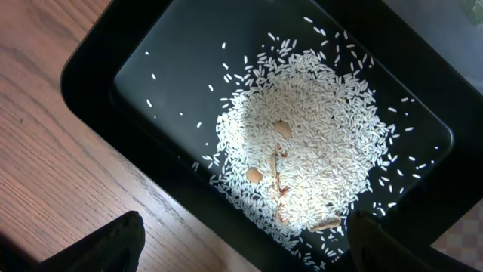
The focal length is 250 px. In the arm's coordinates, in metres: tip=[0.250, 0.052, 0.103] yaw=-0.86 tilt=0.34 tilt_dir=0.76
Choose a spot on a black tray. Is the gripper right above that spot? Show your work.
Black tray: pixel (161, 146)
Spot straight below the gripper: (244, 161)
Gap right in the picture ≈ -0.070 m
Gap up in the picture ≈ 0.012 m
Picture right, in the arm's axes = (cos(yaw), sin(yaw)) = (cos(-0.86), sin(-0.86)) = (0.652, -0.758)
Picture up, in the arm's axes = (-sin(yaw), cos(yaw)) = (0.758, 0.652)
Move = gap right × picture right + gap up × picture up = -0.070 × (0.652, -0.758) + 0.012 × (0.758, 0.652) = (-0.037, 0.061) m
Goal = tip + move = (0.250, 0.052) + (-0.037, 0.061) = (0.213, 0.113) m
Distance to move = √((-0.037)² + 0.061²) = 0.071 m
Lined up (within 0.02 m)? 0.071 ≥ 0.02, so no
